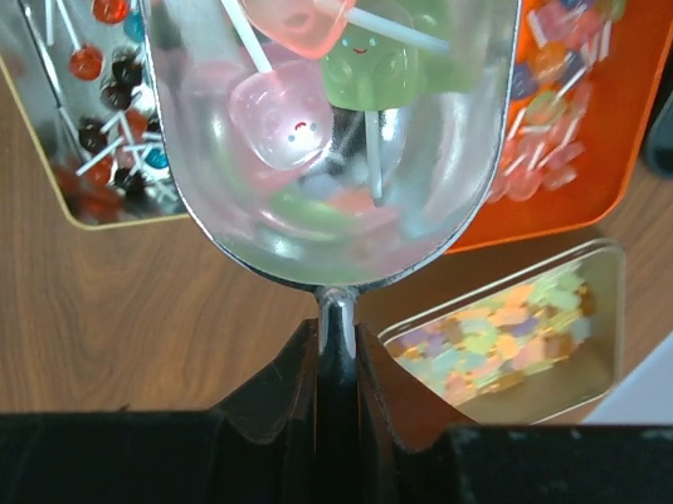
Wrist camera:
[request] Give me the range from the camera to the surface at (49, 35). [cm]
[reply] That's 23 cm.
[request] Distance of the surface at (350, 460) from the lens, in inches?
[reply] About 4 in from the camera.
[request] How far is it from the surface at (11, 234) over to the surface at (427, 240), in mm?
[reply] Estimated: 290 mm.
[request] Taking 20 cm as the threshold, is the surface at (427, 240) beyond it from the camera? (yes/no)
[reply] no
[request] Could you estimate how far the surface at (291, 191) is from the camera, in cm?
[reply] That's 9 cm.
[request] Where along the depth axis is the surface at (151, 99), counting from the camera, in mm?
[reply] That's 252 mm.
